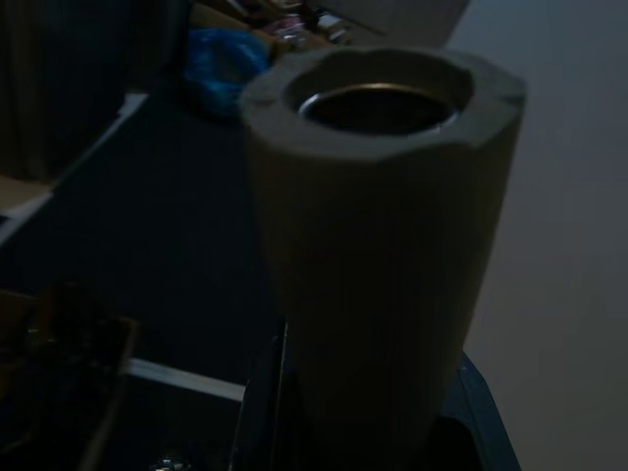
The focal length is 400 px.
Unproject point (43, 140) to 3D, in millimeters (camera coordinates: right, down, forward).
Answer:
(-636, -212, 925)

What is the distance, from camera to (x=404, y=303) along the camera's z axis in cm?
5.0

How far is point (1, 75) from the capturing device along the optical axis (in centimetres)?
83.9

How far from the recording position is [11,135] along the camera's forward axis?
0.922 meters

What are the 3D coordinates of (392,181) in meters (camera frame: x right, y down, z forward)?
(0.008, -0.005, 0.042)

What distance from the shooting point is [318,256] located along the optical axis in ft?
0.156

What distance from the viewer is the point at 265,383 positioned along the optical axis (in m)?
0.069

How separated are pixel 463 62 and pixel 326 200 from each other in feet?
0.091

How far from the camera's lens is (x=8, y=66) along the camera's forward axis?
0.827 m

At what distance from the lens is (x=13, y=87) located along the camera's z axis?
852 millimetres

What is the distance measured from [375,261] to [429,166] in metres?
0.012

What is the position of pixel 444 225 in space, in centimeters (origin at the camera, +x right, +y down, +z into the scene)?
(1.5, -0.1, 4.5)

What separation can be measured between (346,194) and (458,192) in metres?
0.012

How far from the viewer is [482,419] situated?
0.211 feet

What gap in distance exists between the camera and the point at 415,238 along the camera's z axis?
4.5 cm
